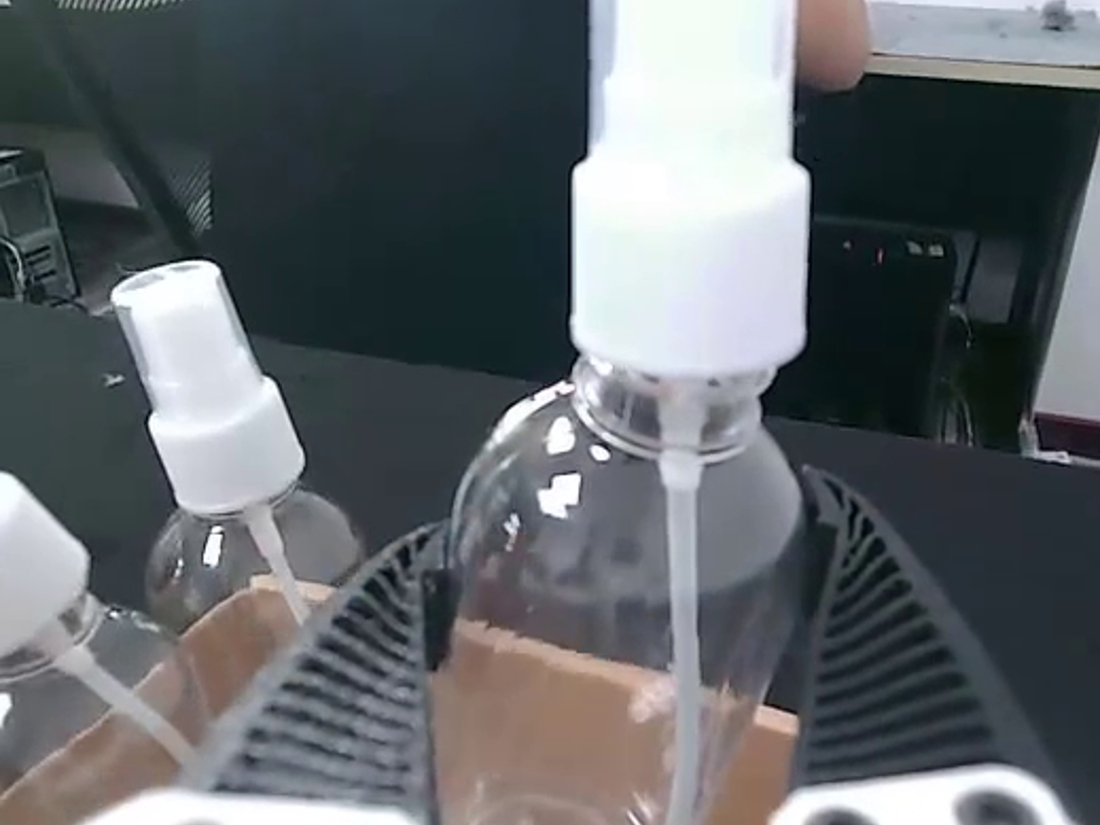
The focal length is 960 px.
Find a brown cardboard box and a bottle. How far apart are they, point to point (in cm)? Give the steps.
Brown cardboard box: at (242, 630), depth: about 17.7 cm
Bottle: at (246, 522), depth: about 17.5 cm
Difference in the image plane: about 2.0 cm
Depth difference = 17.7 - 17.5 = 0.2 cm
Total distance = sqrt(difference in the image plane^2 + depth difference^2) = sqrt(2.0^2 + 0.2^2) = 2.0 cm
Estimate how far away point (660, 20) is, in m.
0.088
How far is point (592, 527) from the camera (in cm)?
10.8
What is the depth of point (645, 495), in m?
0.107
